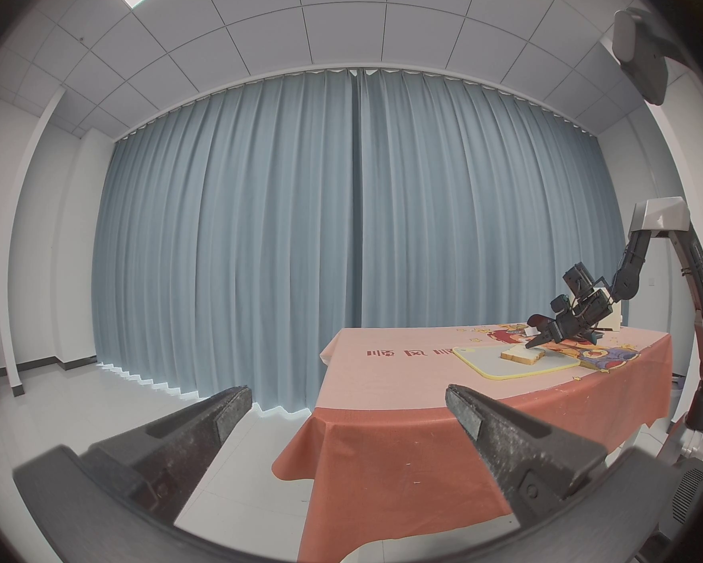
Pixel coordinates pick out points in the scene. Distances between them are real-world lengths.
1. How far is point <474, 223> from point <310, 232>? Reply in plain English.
A string stretched from point <474, 223> to point <310, 232> would measure 113 centimeters.
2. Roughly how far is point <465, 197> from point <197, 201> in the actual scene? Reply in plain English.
From point <465, 197> to point <197, 201> it is 200 centimeters.
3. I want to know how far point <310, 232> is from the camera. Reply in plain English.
The depth of point <310, 232> is 131 centimeters.
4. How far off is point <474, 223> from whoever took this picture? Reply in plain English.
Point <474, 223> sits 130 centimeters from the camera.
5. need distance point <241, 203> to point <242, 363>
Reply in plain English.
The estimated distance from point <242, 363> to point <241, 203> is 115 centimeters.
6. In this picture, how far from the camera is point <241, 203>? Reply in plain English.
In this image, the depth of point <241, 203> is roughly 132 centimeters.
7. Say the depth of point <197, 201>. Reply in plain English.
The photo places point <197, 201> at a depth of 133 centimeters.
